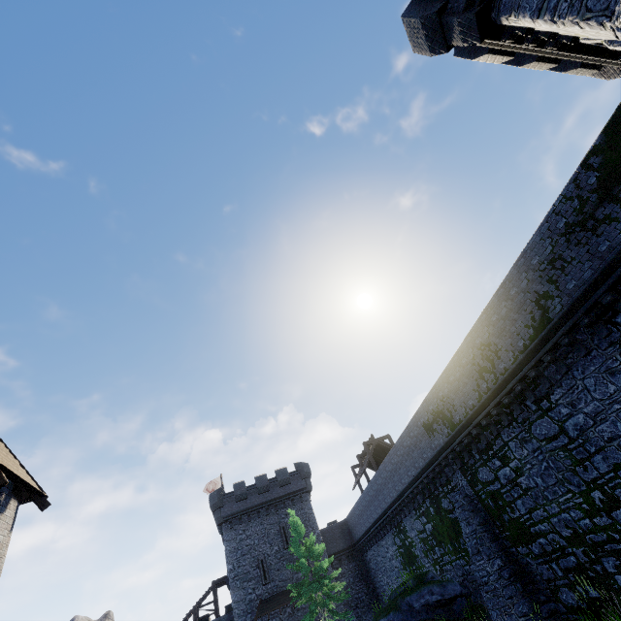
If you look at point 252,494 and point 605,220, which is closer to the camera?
point 605,220

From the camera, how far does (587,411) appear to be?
11141 millimetres

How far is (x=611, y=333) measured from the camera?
10.1 m

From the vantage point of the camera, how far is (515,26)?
9383 millimetres

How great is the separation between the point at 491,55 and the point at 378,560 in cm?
3906

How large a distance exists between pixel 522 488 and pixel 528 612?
5232 mm

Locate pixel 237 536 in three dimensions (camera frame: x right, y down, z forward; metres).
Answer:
(-7.75, 23.86, 32.84)

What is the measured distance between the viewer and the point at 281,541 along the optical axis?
3291 centimetres

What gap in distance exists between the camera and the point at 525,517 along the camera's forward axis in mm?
14227

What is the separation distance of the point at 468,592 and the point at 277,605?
790 inches

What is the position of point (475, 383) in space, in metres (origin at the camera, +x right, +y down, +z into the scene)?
(8.05, 3.56, 15.11)

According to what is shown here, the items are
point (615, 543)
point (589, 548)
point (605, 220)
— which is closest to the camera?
point (605, 220)

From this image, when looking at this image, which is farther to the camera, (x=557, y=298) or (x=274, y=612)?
(x=274, y=612)

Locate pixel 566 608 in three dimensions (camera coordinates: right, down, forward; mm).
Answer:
(10737, 12530, 13039)

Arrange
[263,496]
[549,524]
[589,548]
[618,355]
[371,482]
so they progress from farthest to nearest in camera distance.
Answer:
[263,496]
[371,482]
[549,524]
[589,548]
[618,355]

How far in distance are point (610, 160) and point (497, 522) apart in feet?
54.6

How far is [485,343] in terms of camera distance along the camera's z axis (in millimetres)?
14227

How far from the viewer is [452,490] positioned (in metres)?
18.7

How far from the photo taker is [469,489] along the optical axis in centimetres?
1736

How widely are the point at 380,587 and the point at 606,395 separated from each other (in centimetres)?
3256

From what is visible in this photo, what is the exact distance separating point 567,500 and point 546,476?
3.03ft

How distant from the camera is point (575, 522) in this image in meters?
12.1

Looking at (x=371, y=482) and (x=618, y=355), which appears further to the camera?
(x=371, y=482)
